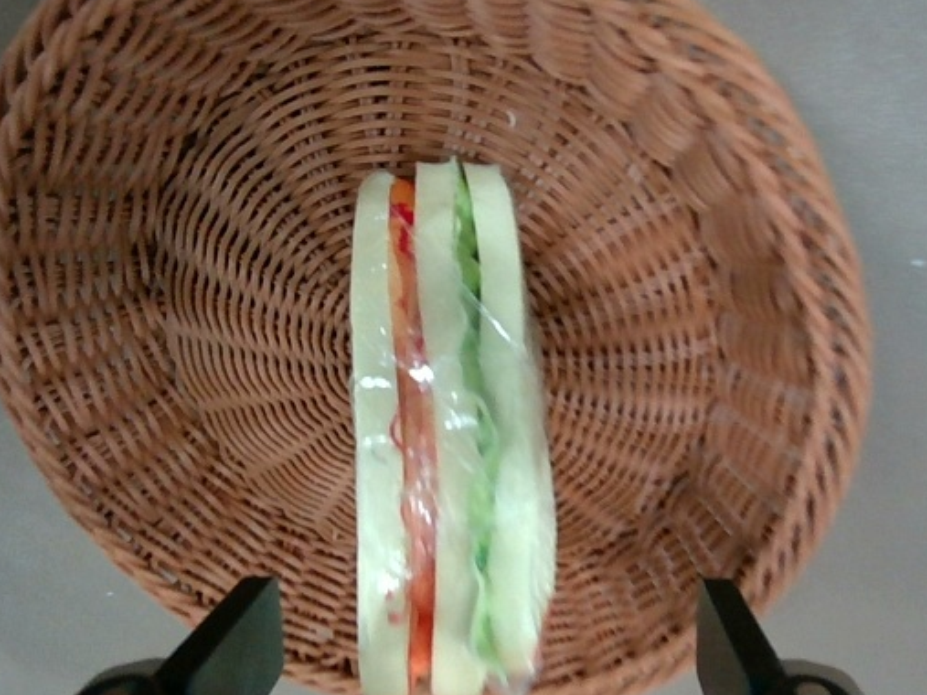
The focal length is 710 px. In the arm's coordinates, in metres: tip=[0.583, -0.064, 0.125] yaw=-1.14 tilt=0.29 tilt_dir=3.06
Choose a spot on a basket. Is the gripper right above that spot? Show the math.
Basket: at (726, 277)
Where the gripper would land: (520, 504)
Gap right in the picture: about 0.057 m
Gap up in the picture: about 0.044 m
Picture right, in the arm's axes = (cos(yaw), sin(yaw)) = (cos(-1.14), sin(-1.14)) = (0.418, -0.909)
Picture up, in the arm's axes = (-sin(yaw), cos(yaw)) = (0.909, 0.418)
Move = gap right * picture right + gap up * picture up = 0.057 * (0.418, -0.909) + 0.044 * (0.909, 0.418) = (0.064, -0.033) m
Goal = tip + move = (0.583, -0.064) + (0.064, -0.033) = (0.647, -0.097) m
Distance to move = sqrt(0.064^2 + (-0.033)^2) = 0.072 m
Lined up (within 0.02 m)? 0.072 >= 0.02, so no
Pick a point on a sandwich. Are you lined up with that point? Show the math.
Sandwich: at (452, 443)
Where the gripper would land: (520, 504)
Gap right in the picture: about -0.019 m
Gap up in the picture: about 0.016 m
Picture right, in the arm's axes = (cos(yaw), sin(yaw)) = (cos(-1.14), sin(-1.14)) = (0.418, -0.909)
Picture up, in the arm's axes = (-sin(yaw), cos(yaw)) = (0.909, 0.418)
Move = gap right * picture right + gap up * picture up = -0.019 * (0.418, -0.909) + 0.016 * (0.909, 0.418) = (0.007, 0.024) m
Goal = tip + move = (0.583, -0.064) + (0.007, 0.024) = (0.590, -0.040) m
Distance to move = sqrt(0.007^2 + 0.024^2) = 0.025 m
Lined up (within 0.02 m)? 0.025 >= 0.02, so no
